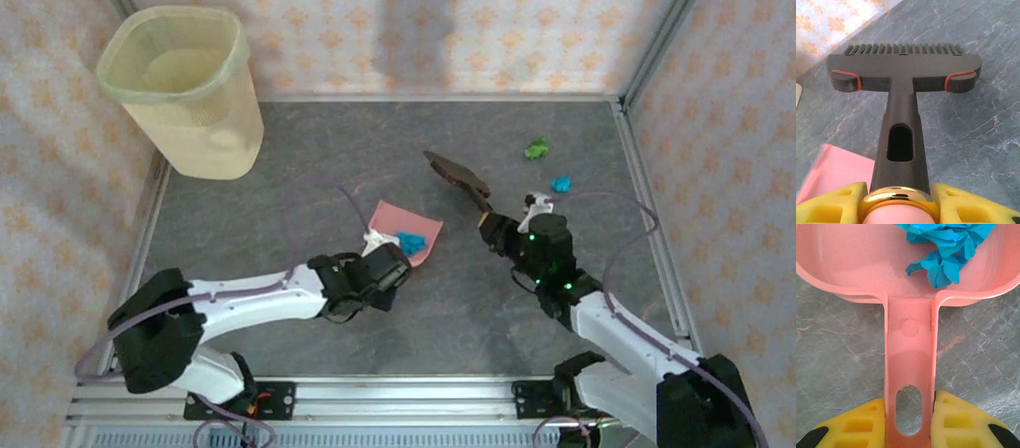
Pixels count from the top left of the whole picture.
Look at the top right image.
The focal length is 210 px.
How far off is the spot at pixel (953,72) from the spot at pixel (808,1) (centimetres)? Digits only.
51.4
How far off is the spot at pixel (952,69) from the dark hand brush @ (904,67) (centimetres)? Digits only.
4.1
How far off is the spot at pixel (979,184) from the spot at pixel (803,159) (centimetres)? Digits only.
38.2
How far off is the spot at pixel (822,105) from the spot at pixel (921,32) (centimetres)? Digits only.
29.0
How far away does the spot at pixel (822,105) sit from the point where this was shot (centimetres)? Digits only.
49.7
